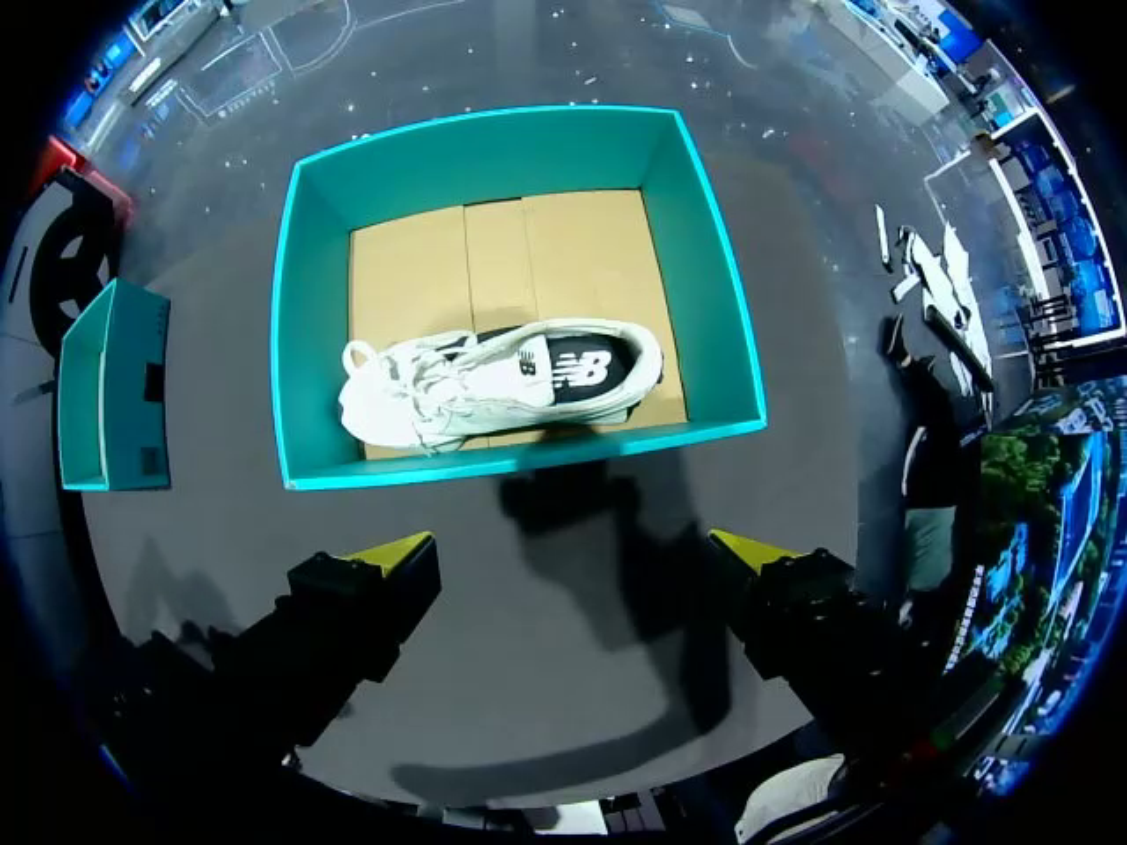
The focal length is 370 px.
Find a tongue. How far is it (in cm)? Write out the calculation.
Position in the image: (518, 377)
Opposite edges: (467, 380), (549, 370)
Apparent size = √((549 - 467)² + (380 - 370)²) = 83 px
True size ≈ 6.4 cm
Depth = focal length · true size / apparent size = 370 · 6.4 / 83 = 28.5 cm
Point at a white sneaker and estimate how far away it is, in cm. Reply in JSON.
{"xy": [435, 391], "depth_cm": 27.7}
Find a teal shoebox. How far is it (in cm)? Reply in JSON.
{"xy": [486, 157], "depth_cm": 30.3}
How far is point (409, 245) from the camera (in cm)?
36.5
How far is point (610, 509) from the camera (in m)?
0.378
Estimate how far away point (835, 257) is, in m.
1.255
